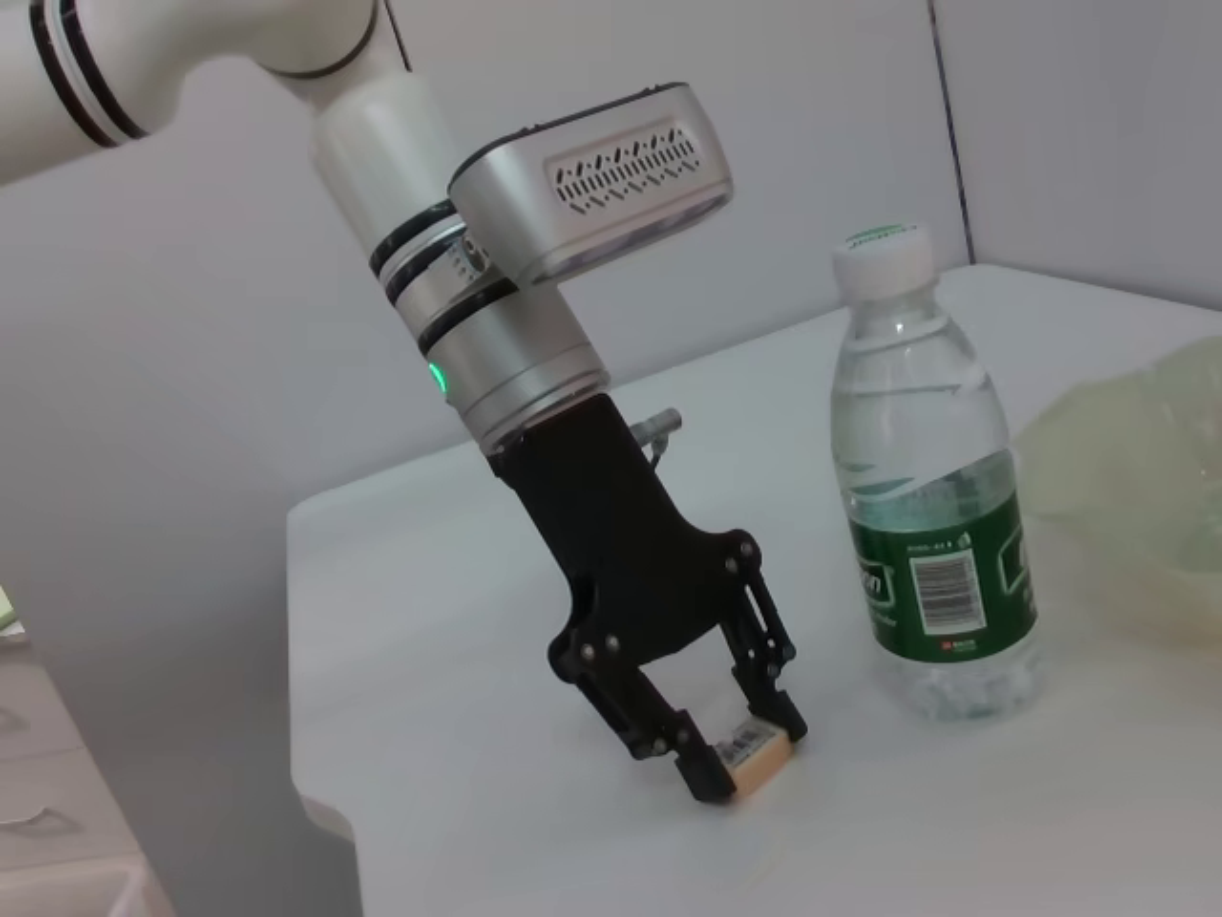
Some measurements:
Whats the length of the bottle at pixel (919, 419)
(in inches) It measures roughly 7.1in.
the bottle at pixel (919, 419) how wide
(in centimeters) About 5.8cm, judging by the image.
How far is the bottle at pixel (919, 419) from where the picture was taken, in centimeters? Around 39.1cm.
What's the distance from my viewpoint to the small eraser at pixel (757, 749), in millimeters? The small eraser at pixel (757, 749) sits about 425mm away.
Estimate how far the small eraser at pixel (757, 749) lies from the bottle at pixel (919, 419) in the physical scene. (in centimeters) My estimate is 13.5cm.
